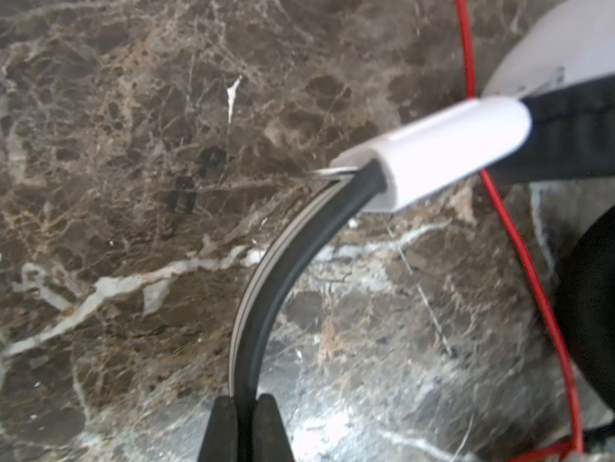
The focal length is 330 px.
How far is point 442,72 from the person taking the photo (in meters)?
0.16

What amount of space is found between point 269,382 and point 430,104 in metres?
0.13

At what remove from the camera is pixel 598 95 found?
10.7 centimetres

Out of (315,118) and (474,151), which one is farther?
(315,118)

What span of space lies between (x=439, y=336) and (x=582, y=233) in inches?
3.49

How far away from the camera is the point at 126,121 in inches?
4.44

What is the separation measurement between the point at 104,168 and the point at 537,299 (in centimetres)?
19.2

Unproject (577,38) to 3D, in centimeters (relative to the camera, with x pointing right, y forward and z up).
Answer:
(7.5, 11.2, 5.2)

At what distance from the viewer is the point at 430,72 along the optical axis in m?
0.16

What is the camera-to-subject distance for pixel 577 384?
0.18 meters

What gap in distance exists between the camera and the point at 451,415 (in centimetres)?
15.6

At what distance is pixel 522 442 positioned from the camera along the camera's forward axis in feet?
0.55

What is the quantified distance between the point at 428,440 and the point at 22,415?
15.7 centimetres

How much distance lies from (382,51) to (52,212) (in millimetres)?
147

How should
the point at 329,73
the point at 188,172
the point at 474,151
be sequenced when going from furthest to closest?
the point at 329,73, the point at 188,172, the point at 474,151

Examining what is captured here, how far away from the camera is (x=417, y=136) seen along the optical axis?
3.28 inches

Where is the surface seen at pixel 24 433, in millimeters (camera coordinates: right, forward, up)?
(-96, 97, -65)

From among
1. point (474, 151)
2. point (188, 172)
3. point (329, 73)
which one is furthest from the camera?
point (329, 73)

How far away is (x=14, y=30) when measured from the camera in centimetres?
10.0

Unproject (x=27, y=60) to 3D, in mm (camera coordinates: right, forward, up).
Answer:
(-100, 101, 57)

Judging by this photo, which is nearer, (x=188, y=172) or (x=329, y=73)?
(x=188, y=172)

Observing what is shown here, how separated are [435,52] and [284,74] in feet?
0.24

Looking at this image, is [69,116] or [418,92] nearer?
[69,116]
